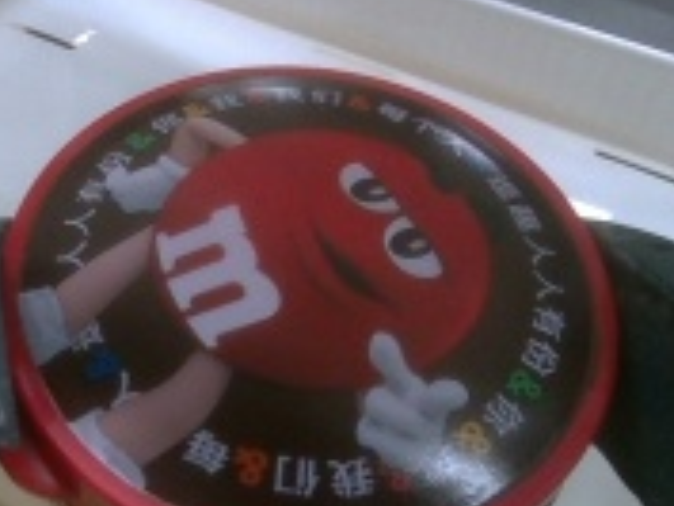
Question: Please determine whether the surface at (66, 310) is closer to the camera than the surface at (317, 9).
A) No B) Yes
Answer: B)

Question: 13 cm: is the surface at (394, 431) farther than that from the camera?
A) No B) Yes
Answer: A)

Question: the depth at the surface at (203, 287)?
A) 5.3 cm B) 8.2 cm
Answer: B)

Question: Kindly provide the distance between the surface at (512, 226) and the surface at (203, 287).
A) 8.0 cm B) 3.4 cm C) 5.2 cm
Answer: B)

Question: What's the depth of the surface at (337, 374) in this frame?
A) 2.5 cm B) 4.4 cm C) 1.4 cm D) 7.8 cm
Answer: D)

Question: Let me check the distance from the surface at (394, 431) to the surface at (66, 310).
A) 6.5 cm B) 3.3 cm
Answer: B)

